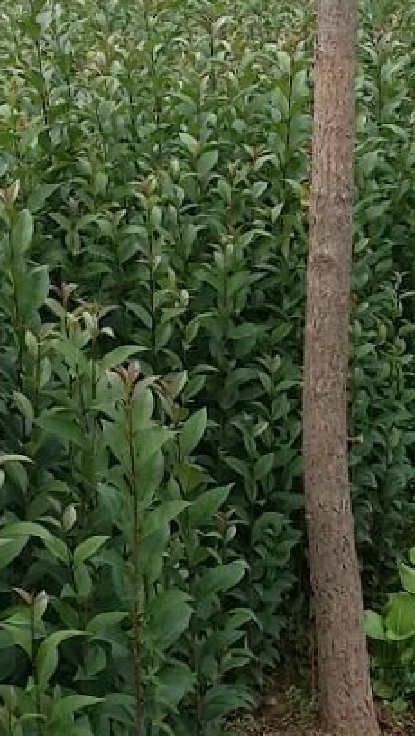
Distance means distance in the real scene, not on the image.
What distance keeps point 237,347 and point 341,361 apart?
0.29 meters

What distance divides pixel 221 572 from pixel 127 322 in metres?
0.96

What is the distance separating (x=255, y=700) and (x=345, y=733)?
262 mm

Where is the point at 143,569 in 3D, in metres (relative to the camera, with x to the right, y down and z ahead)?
(-0.11, 0.35, 2.30)

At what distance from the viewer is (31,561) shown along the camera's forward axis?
244cm

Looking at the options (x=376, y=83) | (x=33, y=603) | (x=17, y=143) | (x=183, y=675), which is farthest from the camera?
(x=376, y=83)

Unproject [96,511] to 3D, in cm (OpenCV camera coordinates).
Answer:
(-19, 25, 235)

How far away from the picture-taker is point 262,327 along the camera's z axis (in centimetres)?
352

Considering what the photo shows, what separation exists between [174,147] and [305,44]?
0.91 meters

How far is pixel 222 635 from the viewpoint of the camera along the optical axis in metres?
2.70

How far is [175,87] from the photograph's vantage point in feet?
13.4

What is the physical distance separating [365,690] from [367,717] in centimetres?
7

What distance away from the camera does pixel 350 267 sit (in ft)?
11.7

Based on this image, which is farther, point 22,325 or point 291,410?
point 291,410

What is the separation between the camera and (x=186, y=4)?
5.86 metres

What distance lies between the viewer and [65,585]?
7.33 feet

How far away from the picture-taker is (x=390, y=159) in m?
4.49

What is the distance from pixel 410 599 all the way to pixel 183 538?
4.85 feet

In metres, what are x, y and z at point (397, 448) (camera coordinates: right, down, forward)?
(0.60, 0.25, 4.13)

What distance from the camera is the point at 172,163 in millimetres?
3492

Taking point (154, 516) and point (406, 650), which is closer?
point (154, 516)

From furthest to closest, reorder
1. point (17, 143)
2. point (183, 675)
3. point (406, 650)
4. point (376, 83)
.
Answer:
point (376, 83), point (406, 650), point (17, 143), point (183, 675)

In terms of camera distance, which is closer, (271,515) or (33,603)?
(33,603)
